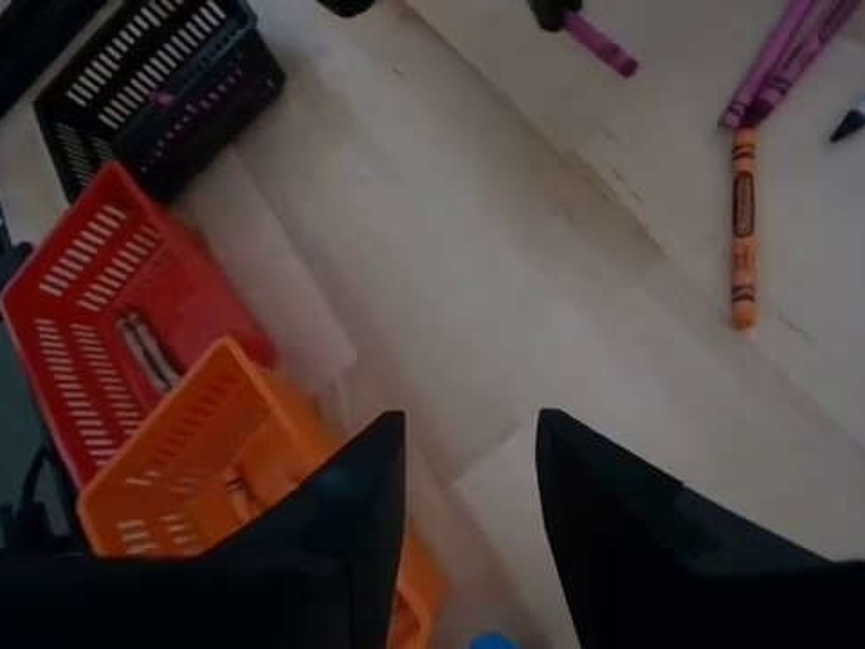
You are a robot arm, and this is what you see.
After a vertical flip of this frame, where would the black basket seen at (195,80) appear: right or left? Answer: left
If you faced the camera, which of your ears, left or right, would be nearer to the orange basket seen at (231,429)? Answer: right
